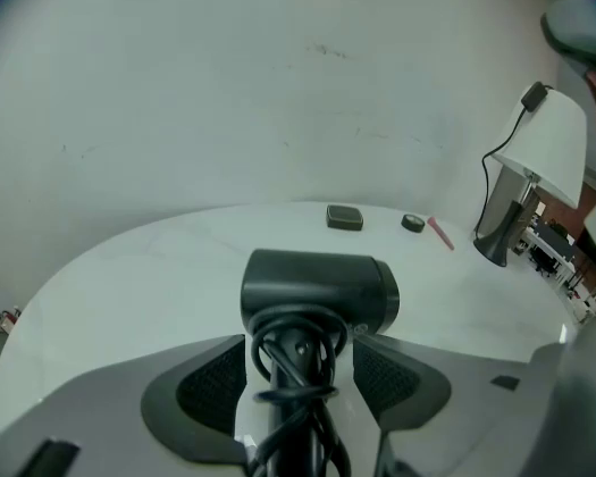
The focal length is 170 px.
how far is the point at (327, 207) from the point at (211, 174) in real life
Tell me briefly. Answer: ~23.6 cm
Does the point at (311, 170) lie beyond 20 cm of the camera? Write 1 for yes and 0 for no. Answer: 1
Roughly how far is the point at (414, 117) from the point at (311, 170) in the actual scene? Tell me briefly. Answer: Roughly 30.7 cm.
what depth is the point at (327, 207) at
Answer in a sentence. Answer: The depth is 33.1 cm.
